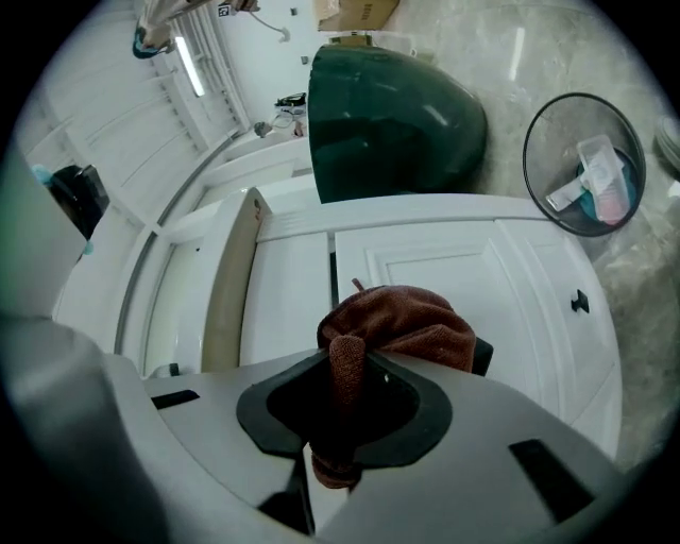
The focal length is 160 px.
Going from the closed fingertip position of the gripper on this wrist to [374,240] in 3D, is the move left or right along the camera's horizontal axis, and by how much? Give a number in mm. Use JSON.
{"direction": "right", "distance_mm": 38}

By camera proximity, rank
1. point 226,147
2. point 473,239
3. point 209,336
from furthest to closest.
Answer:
point 226,147
point 473,239
point 209,336

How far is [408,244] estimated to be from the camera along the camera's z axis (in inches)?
6.38

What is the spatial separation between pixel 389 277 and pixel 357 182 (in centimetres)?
30.6

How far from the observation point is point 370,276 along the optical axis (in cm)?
14.9

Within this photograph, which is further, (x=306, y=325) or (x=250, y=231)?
(x=250, y=231)

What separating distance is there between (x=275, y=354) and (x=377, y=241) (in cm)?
14.6

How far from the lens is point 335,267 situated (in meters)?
0.160

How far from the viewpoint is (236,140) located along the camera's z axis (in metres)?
2.267

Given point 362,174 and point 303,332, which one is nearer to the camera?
point 303,332

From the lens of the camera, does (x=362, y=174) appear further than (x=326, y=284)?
Yes

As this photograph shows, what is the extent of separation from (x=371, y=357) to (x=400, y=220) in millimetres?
148

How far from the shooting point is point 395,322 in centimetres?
10.4

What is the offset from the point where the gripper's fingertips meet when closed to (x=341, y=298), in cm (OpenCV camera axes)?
(0.4, -2.9, 3.4)

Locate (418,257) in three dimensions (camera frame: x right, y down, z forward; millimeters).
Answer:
(74, -13, 155)

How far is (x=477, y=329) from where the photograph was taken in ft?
0.384

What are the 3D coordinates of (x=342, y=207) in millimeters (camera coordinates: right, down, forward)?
(-4, -79, 194)

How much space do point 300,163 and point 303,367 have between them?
221.5 centimetres

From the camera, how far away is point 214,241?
0.140 meters

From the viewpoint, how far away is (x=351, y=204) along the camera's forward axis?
19.5 centimetres

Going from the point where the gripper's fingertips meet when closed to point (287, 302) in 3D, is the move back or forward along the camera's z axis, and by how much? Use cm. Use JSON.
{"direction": "forward", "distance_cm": 3.7}

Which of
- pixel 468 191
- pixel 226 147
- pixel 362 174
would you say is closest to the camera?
pixel 362 174

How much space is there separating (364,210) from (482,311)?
0.550 ft

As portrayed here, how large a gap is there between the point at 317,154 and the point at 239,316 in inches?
11.83

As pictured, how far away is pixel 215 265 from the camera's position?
0.124 meters

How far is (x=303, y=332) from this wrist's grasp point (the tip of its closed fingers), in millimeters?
37

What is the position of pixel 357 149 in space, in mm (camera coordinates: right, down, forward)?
(26, -262, 298)
